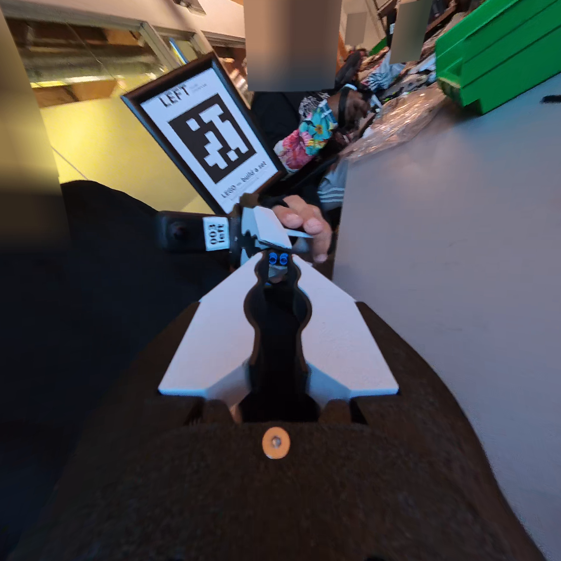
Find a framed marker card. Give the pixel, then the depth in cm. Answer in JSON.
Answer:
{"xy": [206, 136], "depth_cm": 53.9}

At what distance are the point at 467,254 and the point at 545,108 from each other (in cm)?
23.3

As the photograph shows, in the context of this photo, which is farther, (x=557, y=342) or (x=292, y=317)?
(x=292, y=317)

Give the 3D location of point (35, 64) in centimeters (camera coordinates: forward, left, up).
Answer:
(218.5, 227.2, 200.6)

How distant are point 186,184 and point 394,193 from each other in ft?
9.00

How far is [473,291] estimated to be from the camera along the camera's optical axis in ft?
0.55

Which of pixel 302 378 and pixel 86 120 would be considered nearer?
pixel 302 378

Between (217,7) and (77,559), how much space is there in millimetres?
5802

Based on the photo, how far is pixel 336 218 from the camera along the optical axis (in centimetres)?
108.2

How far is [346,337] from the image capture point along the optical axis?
0.260 ft

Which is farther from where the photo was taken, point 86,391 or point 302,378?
point 86,391

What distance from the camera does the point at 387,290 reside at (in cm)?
21.8

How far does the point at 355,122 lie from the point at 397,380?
1070mm

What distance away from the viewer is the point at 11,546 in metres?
0.15

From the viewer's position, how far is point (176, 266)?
1.045 ft

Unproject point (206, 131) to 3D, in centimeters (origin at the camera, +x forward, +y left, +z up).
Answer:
(53.9, 17.0, 34.0)

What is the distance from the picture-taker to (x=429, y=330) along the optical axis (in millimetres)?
167

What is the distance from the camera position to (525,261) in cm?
16.0
